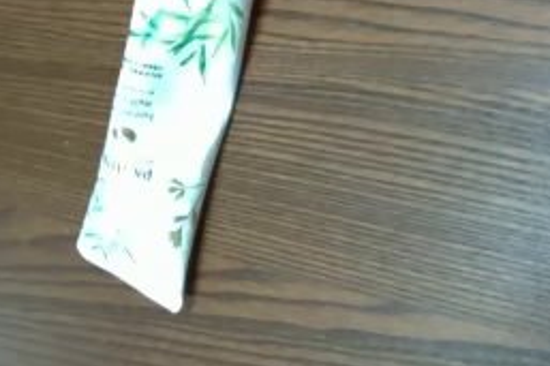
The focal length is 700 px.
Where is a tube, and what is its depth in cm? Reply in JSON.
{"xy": [193, 3], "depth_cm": 31.1}
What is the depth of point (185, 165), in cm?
33.8
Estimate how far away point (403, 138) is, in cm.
30.3
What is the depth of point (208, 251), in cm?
35.6
